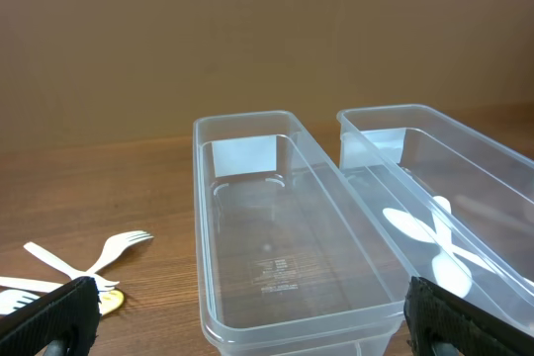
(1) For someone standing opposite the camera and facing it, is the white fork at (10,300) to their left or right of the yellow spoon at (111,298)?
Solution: Right.
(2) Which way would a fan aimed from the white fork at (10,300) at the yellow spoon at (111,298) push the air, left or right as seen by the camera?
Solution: Right.
